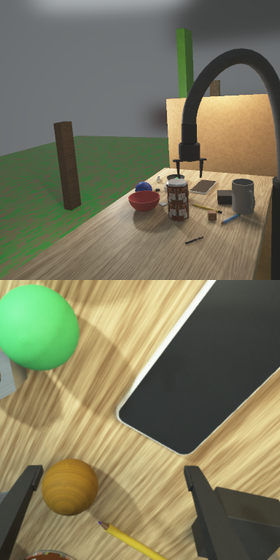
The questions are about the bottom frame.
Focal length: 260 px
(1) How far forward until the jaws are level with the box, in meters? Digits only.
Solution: 0.023
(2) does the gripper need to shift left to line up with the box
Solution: No.
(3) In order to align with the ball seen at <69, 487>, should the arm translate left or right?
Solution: left
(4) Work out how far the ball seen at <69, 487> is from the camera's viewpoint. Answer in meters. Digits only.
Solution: 0.177
